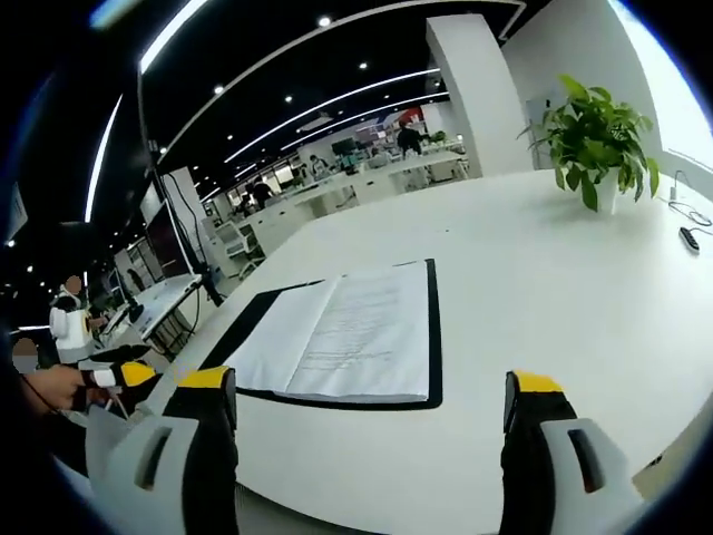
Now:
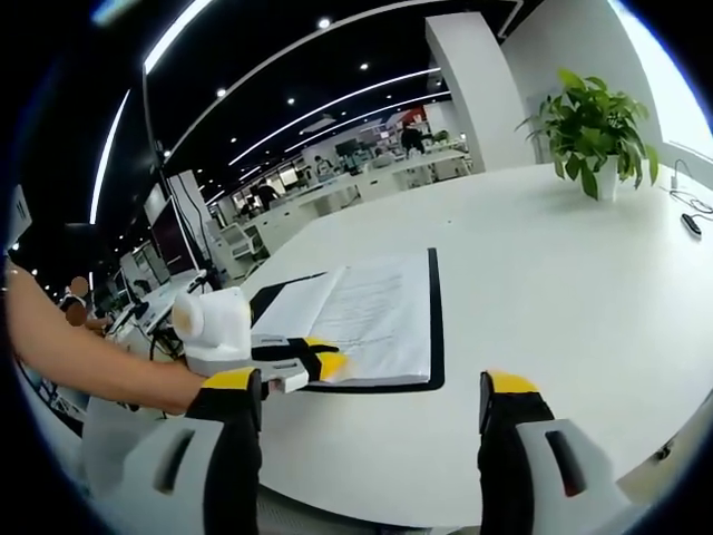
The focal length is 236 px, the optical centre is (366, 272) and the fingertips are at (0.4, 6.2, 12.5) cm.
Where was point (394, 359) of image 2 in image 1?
[392, 376]
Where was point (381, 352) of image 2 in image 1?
[380, 368]
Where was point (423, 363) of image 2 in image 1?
[422, 382]
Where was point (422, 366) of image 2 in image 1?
[421, 385]
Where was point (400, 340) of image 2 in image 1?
[398, 357]
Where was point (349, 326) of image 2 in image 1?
[346, 338]
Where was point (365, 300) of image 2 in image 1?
[363, 312]
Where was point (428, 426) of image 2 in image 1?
[427, 442]
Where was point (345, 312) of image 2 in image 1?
[343, 324]
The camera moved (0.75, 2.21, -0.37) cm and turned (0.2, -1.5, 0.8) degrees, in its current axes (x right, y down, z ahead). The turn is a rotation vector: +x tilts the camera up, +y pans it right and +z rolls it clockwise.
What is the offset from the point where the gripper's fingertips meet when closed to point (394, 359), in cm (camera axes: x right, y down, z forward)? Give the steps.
Same point in image 1: (392, 376)
Lens distortion: too large to triangulate
Depth by eye ≈ 24.7 cm
Right of the camera ≈ 3.1 cm
Down from the camera ≈ 9.6 cm
Offset = (right, down, depth) − fingertips = (3.1, 9.6, 24.7) − (0.4, 6.2, 12.5) = (2.7, 3.4, 12.2) cm
If I closed now, would that point be between the fingertips? no
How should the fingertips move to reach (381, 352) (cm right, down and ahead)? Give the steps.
Same point in image 1: (380, 368)
Lens distortion: too large to triangulate
Depth by eye ≈ 26.3 cm
Right of the camera ≈ 1.8 cm
Down from the camera ≈ 9.4 cm
Offset = (right, down, depth) − fingertips = (1.8, 9.4, 26.3) − (0.4, 6.2, 12.5) = (1.4, 3.2, 13.8) cm
If I closed now, would that point be between the fingertips? no
